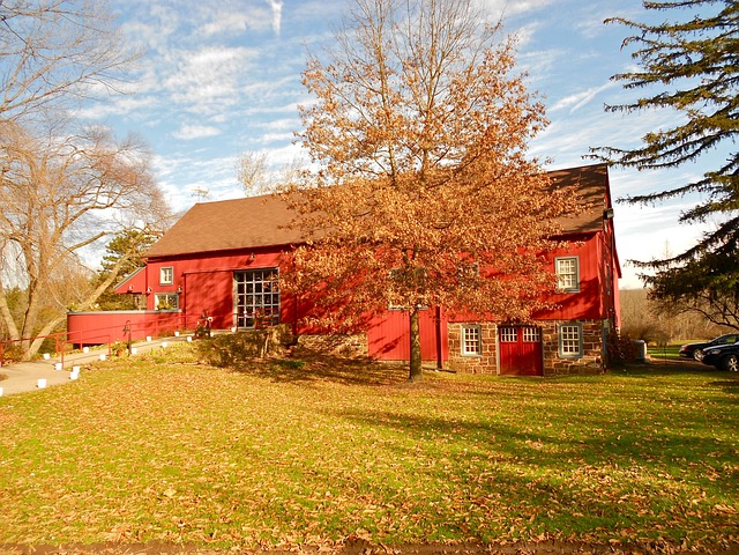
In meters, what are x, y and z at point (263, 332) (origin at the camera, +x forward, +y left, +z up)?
(22.52, 4.77, -2.48)

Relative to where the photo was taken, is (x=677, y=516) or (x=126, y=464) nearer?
(x=677, y=516)

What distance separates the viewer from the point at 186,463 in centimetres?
799

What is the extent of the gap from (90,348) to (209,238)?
886cm

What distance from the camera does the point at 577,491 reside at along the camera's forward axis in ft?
21.5

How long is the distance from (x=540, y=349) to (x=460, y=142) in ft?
34.0

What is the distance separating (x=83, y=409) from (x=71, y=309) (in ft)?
51.0

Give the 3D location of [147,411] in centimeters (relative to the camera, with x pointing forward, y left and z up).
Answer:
(1150, 513, -308)

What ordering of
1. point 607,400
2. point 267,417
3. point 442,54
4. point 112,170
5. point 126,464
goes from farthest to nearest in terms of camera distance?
point 112,170
point 442,54
point 607,400
point 267,417
point 126,464

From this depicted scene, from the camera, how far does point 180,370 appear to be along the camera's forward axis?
1708cm

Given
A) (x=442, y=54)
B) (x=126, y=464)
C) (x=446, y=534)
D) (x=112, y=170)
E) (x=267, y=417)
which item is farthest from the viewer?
(x=112, y=170)

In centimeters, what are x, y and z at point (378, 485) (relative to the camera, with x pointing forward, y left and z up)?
(699, -12, -291)

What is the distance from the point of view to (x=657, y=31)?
2200 centimetres

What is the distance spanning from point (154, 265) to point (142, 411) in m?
17.9

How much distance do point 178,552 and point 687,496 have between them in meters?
6.17

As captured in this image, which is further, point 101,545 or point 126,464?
point 126,464

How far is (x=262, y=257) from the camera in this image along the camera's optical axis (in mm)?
25125

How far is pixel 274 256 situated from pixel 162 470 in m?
17.7

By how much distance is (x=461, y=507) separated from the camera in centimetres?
618

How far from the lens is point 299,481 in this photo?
7.17 m

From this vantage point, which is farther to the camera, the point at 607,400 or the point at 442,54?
the point at 442,54

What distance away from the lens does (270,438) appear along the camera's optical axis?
31.1ft

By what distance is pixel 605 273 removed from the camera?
75.3 ft
